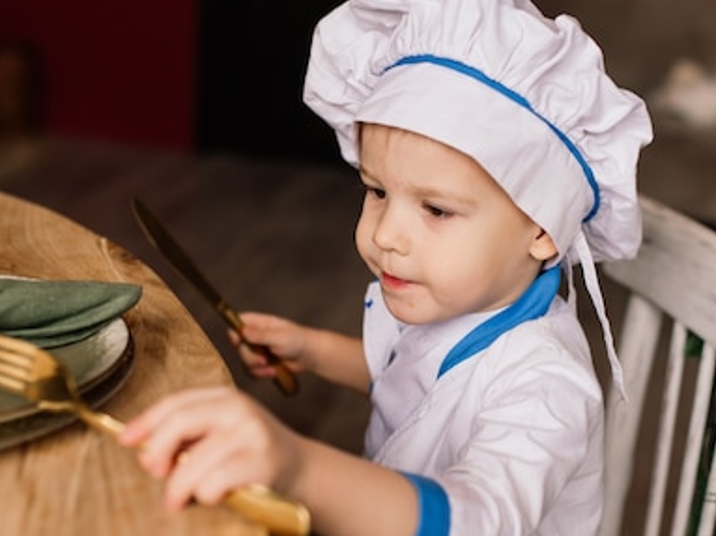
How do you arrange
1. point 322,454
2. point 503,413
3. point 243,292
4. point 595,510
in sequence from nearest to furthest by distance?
1. point 322,454
2. point 503,413
3. point 595,510
4. point 243,292

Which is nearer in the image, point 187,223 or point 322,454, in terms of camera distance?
point 322,454

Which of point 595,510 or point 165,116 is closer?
point 595,510

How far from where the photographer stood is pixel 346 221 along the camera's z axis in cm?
420

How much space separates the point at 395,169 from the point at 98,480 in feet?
1.09

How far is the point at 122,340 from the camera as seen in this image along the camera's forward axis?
0.85 metres

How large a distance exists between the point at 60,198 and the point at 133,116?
1019mm

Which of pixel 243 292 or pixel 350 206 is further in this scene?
pixel 350 206

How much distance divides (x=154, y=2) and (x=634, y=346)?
4.11 meters

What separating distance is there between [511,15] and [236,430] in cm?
39

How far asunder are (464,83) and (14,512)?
1.45 feet

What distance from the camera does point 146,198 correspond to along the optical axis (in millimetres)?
4244

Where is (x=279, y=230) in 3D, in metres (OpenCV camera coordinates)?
(-0.28, -0.13, 4.00)

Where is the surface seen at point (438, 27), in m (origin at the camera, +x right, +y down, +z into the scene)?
(0.06, -0.19, 0.86)

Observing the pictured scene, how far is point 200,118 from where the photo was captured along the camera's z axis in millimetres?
4951

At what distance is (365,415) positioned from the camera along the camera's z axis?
2652 millimetres

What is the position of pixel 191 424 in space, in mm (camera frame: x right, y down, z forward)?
(-92, 87, 633)

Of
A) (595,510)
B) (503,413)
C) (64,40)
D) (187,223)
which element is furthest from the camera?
(64,40)

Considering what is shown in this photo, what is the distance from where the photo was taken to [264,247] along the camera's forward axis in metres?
3.80

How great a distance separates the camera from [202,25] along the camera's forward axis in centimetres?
485

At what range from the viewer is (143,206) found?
972mm

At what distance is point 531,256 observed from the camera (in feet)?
3.06

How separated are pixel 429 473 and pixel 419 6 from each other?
1.25 ft
